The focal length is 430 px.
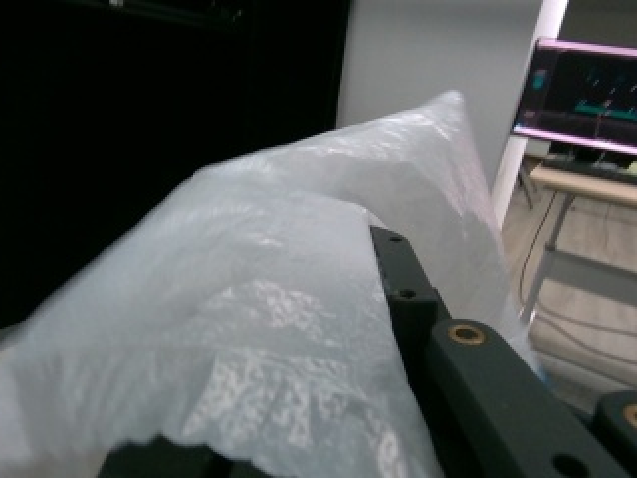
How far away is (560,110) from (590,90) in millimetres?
114

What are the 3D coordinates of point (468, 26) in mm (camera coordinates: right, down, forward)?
(571, -806, 1624)

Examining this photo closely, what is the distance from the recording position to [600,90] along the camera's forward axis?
1.553 m

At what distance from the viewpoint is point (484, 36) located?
1610 mm

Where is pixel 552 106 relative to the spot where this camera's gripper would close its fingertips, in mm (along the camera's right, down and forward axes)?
(884, -515, 1516)

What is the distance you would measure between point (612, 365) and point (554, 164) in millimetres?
873

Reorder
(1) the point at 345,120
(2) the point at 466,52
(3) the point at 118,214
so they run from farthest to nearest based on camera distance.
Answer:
(1) the point at 345,120
(2) the point at 466,52
(3) the point at 118,214

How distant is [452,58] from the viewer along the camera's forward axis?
1682 mm

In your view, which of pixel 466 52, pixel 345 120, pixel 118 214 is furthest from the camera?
pixel 345 120

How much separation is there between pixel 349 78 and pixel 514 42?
0.676 m

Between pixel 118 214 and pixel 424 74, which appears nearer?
pixel 118 214

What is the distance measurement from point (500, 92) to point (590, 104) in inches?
12.73

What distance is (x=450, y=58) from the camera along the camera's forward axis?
1.685 meters

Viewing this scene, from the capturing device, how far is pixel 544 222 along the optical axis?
3425 millimetres

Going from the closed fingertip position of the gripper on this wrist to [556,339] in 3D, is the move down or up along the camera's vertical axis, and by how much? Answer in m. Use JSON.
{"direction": "down", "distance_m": 0.432}

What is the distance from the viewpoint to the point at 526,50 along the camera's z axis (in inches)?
61.53

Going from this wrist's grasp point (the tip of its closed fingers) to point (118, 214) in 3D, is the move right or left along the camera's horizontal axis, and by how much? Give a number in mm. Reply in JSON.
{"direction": "left", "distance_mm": 661}

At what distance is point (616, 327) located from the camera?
2021mm

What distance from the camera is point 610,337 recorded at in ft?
6.363

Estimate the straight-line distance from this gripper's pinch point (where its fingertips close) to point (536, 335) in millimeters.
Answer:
2047

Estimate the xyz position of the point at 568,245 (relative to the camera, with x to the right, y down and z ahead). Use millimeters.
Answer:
(1762, 49, 3001)

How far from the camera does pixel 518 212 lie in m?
3.662

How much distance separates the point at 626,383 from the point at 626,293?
34.6cm

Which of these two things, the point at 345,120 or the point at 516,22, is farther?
the point at 345,120

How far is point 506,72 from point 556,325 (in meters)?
1.166

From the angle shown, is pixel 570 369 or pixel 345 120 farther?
pixel 345 120

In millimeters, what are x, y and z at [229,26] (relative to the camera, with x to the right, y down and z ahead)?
(-286, -686, 1399)
